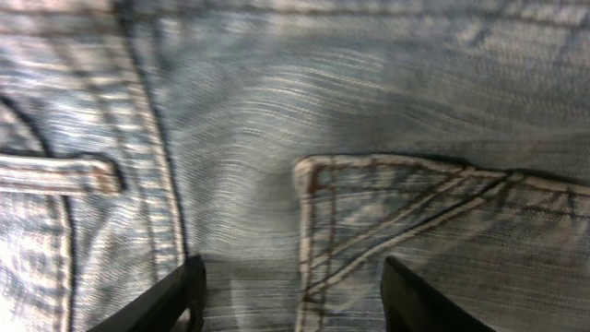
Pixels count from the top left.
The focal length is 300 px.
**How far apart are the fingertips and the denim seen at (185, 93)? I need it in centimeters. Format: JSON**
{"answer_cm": 6}

